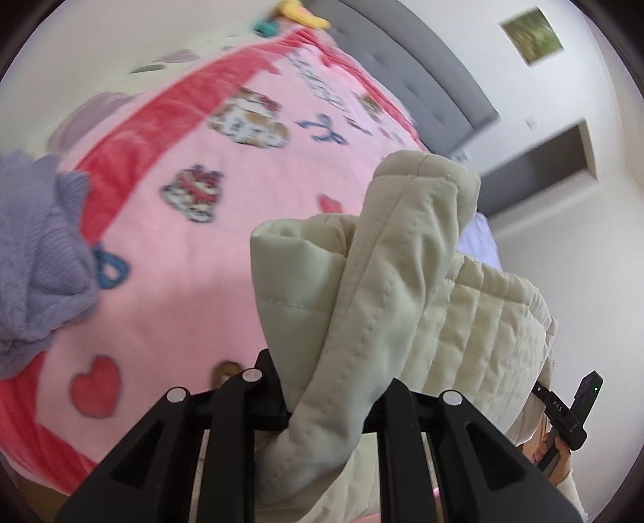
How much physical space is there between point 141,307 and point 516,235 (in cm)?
310.9

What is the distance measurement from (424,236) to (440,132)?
1850 mm

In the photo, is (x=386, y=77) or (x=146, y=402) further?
(x=386, y=77)

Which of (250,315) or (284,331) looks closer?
(284,331)

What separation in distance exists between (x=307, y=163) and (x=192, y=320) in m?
0.401

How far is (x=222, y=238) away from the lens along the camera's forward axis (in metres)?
0.331

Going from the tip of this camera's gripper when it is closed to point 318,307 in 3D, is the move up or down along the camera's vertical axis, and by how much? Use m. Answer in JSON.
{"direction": "up", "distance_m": 0.023}

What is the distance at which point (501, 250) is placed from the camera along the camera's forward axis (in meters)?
2.243

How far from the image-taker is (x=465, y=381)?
0.130 metres

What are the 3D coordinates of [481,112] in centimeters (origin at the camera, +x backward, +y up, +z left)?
(-122.9, 115.3, -119.7)

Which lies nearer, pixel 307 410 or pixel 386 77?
pixel 307 410

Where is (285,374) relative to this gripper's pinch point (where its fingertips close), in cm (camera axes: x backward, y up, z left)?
(5.5, 0.1, 1.0)

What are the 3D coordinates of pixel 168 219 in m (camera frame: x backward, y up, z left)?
(-0.289, 0.070, 0.203)

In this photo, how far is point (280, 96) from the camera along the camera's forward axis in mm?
550

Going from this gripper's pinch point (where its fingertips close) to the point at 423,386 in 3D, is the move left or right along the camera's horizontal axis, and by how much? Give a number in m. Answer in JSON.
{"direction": "right", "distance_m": 0.066}

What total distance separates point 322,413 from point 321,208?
1.484ft

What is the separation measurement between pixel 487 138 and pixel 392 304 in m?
2.262

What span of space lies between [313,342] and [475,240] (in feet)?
2.389

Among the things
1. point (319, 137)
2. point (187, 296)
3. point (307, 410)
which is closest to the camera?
point (307, 410)

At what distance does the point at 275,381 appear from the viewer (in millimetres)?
80

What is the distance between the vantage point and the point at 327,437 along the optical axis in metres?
0.061

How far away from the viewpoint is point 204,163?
351 millimetres

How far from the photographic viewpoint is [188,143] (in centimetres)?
34.2

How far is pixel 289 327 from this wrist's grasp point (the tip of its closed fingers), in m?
0.056

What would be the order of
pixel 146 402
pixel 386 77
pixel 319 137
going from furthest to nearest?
pixel 386 77
pixel 319 137
pixel 146 402

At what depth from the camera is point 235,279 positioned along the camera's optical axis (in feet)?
1.053

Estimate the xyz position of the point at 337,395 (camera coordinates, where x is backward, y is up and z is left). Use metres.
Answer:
(-0.064, -0.036, -0.006)
